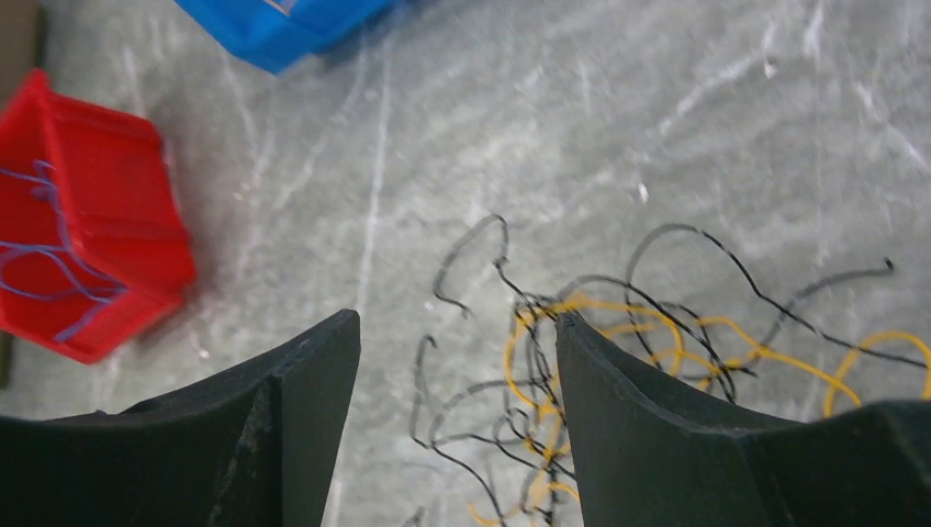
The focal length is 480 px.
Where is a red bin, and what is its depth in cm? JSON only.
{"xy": [88, 209], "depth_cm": 30.6}
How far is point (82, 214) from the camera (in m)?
0.30
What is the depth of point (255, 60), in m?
0.28
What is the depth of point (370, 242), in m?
0.29
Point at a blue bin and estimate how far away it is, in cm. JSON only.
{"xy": [269, 32], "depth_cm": 26.1}
